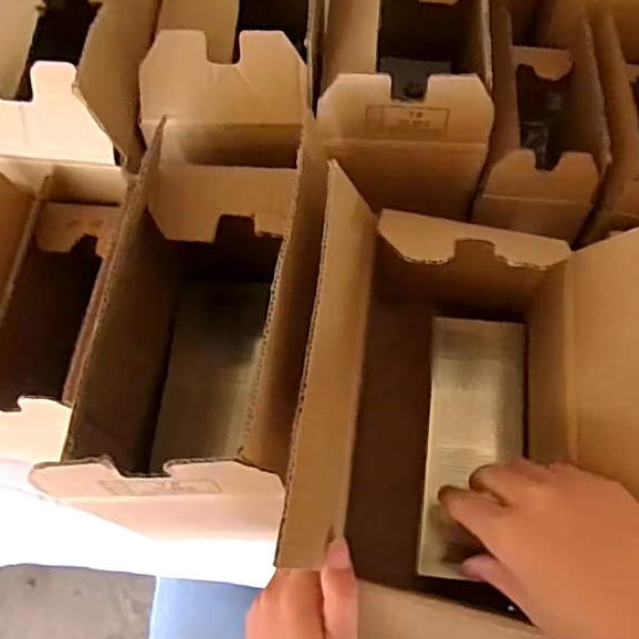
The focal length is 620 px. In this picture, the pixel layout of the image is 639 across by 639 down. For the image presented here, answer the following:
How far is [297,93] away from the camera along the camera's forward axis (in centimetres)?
47.5

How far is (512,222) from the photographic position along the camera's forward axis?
0.492 m

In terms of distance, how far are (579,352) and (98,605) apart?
3.282ft

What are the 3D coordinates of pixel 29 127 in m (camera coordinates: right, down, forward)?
(-0.203, -0.136, 0.463)

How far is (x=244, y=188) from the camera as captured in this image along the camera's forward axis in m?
0.464

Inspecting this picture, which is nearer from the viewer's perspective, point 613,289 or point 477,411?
point 613,289

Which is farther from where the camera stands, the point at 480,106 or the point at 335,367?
the point at 480,106

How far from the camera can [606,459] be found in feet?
1.092

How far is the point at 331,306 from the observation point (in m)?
0.347

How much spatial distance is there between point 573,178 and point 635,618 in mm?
309

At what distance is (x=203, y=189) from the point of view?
45.1 cm

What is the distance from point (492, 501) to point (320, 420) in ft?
0.334

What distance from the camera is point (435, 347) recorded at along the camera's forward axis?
484mm

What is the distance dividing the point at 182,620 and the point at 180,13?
0.530m

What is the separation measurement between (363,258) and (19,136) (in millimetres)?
264

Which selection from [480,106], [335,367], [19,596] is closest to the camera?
[335,367]

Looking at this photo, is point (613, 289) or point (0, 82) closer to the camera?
point (613, 289)

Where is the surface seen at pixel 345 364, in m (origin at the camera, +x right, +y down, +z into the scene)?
(0.016, 0.026, 0.363)

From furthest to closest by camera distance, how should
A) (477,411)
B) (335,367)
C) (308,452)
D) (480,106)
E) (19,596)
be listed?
(19,596) → (477,411) → (480,106) → (335,367) → (308,452)

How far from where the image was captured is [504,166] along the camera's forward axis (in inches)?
17.92

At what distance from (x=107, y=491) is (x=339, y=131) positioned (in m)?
0.275

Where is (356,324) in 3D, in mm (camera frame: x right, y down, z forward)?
(23, 3, 378)

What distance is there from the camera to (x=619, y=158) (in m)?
0.453
